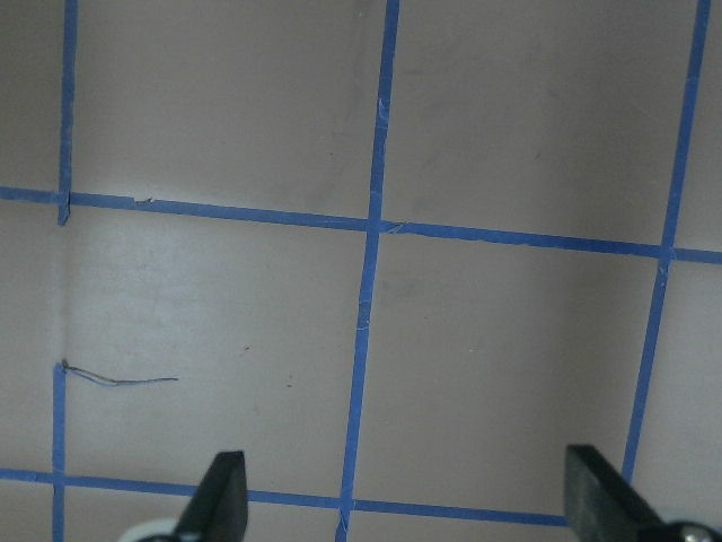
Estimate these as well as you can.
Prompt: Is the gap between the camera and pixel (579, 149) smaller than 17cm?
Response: Nope.

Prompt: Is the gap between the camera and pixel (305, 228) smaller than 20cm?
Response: Nope.

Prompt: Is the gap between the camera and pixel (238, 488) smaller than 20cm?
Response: Yep.

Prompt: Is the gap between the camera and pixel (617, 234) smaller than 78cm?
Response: Yep.

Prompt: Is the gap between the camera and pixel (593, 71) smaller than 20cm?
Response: Nope.

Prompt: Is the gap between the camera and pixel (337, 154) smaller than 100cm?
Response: Yep.

